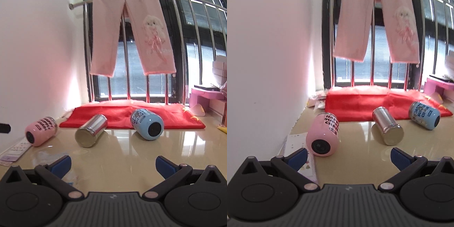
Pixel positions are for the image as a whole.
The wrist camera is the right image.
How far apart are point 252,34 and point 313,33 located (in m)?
0.681

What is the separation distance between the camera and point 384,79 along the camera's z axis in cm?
88.3

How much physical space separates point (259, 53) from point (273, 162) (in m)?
0.262

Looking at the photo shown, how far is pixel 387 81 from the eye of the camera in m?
0.877

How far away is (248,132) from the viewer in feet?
0.684

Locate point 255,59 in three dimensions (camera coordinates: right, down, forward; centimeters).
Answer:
(-18.6, -11.8, 22.2)

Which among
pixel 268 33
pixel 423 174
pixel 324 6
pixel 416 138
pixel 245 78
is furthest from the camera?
pixel 324 6

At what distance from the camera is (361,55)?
0.679m

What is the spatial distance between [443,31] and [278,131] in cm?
130.0

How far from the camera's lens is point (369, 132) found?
42.1 centimetres

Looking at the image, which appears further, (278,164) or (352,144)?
(352,144)

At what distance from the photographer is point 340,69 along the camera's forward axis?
2.951 feet

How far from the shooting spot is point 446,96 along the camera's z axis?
2.237ft

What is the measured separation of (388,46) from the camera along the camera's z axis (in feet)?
2.493

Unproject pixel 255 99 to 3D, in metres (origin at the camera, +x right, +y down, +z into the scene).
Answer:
(-0.183, -0.032, 0.235)

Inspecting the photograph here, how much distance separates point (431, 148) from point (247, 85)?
0.495 metres
